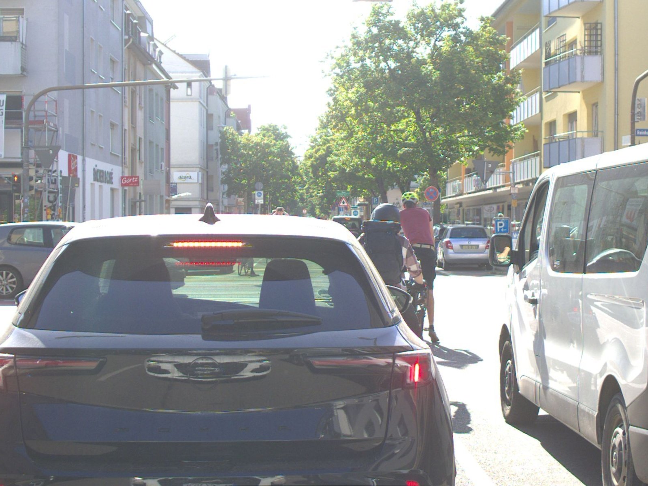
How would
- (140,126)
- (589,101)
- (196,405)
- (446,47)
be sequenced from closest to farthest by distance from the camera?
(196,405) → (589,101) → (446,47) → (140,126)

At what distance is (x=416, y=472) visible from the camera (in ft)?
15.1

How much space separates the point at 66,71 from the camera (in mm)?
46772

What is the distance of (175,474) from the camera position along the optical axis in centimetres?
446

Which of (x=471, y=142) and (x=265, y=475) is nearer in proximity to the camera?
(x=265, y=475)

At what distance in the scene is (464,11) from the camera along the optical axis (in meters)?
56.3

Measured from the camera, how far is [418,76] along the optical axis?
176 ft

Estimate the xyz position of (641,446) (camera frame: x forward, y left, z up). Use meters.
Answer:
(6.88, -1.57, -1.00)

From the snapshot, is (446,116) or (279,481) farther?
(446,116)

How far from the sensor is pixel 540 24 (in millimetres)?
68202

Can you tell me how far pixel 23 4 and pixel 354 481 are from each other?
44336 millimetres

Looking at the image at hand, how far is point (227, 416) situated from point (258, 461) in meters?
0.19

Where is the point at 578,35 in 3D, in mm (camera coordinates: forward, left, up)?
(53968, -9875, 7984)

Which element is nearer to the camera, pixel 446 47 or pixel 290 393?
pixel 290 393

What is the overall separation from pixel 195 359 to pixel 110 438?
1.24 ft

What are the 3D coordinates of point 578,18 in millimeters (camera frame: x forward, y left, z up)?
(54203, -9925, 8719)

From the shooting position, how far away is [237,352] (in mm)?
4616

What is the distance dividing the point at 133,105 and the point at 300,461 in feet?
194

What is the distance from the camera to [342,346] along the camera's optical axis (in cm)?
462

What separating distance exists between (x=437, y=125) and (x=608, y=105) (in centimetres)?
785

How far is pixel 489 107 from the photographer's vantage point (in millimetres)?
56139

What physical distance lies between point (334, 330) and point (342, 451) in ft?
1.31

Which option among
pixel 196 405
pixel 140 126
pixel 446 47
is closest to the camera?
pixel 196 405
